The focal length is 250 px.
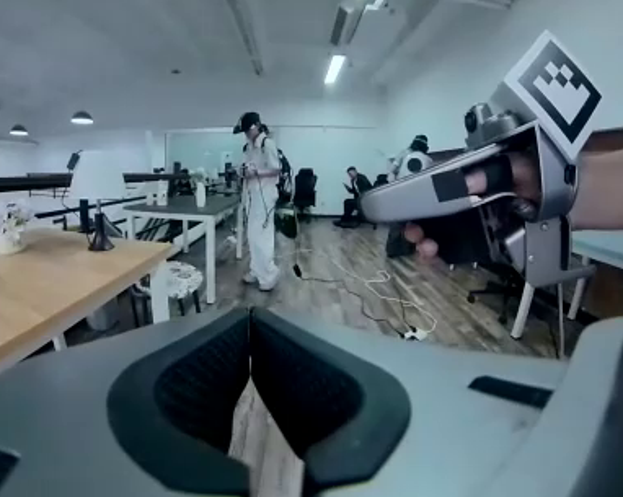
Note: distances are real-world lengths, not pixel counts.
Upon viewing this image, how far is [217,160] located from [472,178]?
631.8 centimetres

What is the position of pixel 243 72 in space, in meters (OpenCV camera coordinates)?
(-1.524, -4.374, 4.983)

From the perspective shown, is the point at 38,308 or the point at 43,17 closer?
the point at 38,308

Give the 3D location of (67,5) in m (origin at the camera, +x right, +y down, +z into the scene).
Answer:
(-3.532, -3.570, 1.359)

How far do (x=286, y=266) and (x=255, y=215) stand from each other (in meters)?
1.00

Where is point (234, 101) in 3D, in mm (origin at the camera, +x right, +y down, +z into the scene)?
(-1807, -3613, 5167)

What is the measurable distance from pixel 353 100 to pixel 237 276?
5269 mm

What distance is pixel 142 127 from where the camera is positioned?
191.62 inches

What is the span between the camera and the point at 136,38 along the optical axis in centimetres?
278.0

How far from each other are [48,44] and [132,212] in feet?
16.26

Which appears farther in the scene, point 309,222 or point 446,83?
point 309,222

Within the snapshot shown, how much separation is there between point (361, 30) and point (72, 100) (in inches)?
308.92

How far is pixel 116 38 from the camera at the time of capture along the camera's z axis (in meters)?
2.59

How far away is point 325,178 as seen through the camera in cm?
604.3

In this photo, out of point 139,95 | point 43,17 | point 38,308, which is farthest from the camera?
point 139,95

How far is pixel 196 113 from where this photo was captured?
16.645ft

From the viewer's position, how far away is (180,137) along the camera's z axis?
5.23m

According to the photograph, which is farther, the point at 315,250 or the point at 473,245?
the point at 315,250

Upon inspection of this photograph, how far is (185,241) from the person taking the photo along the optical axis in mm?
3014

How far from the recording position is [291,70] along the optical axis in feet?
16.52

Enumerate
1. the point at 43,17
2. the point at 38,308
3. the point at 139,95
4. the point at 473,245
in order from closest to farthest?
1. the point at 473,245
2. the point at 38,308
3. the point at 43,17
4. the point at 139,95

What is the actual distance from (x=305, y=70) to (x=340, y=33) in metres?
2.94

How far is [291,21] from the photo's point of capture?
303.5 centimetres
